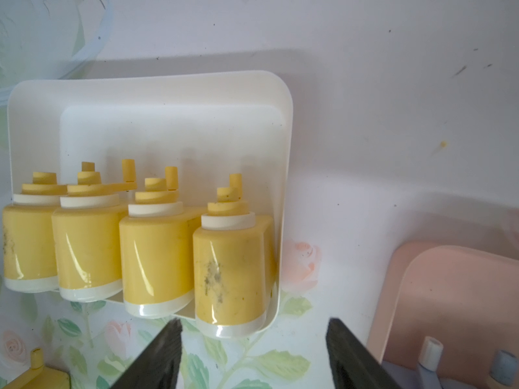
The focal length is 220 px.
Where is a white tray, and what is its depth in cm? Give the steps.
Position in the image: (211, 123)
Edge pixels: (9, 149), (287, 171)
Size in the image = sqrt((287 - 9)^2 + (171 - 149)^2) = 279 px
Real size ≈ 26.9 cm
Depth = focal length * real size / size in the image = 220 * 26.9 / 279 = 21.2 cm
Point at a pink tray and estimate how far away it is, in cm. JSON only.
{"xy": [488, 302], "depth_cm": 17.0}
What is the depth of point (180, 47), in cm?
20.8
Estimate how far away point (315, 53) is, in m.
0.183
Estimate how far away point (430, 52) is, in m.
0.166
